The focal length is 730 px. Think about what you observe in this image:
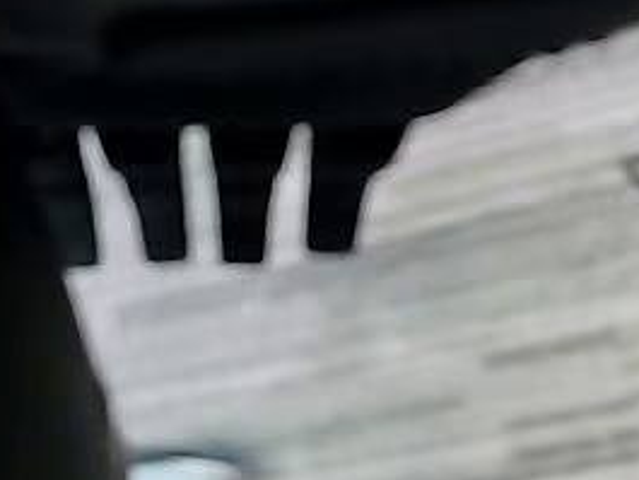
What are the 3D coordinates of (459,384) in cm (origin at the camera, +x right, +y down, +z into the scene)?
(10.4, 11.0, 56.1)

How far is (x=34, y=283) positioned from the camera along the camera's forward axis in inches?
2.57

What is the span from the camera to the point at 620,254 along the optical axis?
574 millimetres

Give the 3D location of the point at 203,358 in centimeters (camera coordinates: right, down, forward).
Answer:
(-9.5, 9.6, 58.0)

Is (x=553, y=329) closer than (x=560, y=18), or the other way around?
(x=560, y=18)

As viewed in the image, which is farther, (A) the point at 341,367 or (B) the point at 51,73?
(A) the point at 341,367

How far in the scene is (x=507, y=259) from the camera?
579mm

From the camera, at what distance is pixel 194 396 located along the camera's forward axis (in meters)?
0.573

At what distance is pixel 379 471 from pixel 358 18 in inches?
20.82

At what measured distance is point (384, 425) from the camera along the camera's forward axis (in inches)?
21.96

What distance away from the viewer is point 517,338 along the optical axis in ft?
1.857

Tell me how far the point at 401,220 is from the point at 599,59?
0.199 m

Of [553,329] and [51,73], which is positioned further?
[553,329]

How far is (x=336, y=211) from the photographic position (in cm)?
13.8

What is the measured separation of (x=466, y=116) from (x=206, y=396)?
1.012 ft

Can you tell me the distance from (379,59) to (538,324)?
531 millimetres

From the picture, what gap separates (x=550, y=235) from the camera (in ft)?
1.904

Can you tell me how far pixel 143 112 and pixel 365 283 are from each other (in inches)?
20.44

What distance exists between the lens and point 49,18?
0.177ft

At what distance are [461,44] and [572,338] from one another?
1.759 ft

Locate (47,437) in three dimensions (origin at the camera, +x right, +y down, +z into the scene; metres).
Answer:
(-0.027, 0.020, 0.069)
